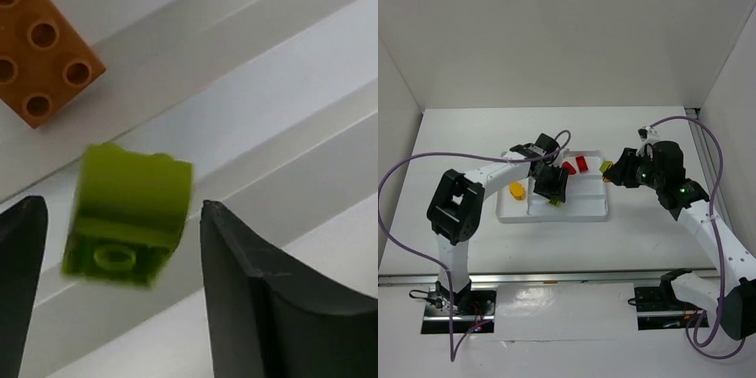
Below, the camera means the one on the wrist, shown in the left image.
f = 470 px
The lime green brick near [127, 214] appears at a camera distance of 0.14 m.
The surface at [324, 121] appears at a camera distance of 0.22 m.
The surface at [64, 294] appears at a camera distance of 0.21 m.
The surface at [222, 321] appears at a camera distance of 0.11 m.
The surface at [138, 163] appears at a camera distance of 0.14 m.
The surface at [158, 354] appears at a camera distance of 0.27 m.
